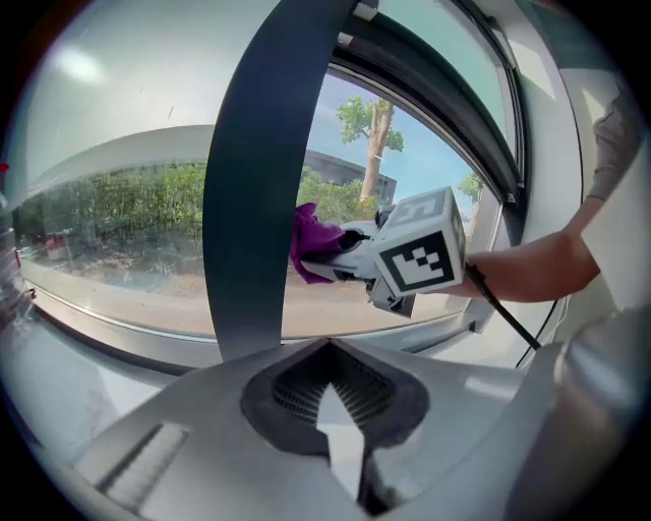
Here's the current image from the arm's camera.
what's the real distance the post at 264,183 to point 450,278
0.173 m
Report the depth value at point 315,348.
0.090 m
For this image, determine the depth of point 446,340.
0.453 m
Which one is less deep in the scene, the post at 264,183 or point 424,348?
The post at 264,183
distance from camera to point 289,160?
0.110 m
Which one's further back, point 219,331 or point 455,344?
Point 455,344
From this vantage point, how far off is point 450,278?
0.109 m
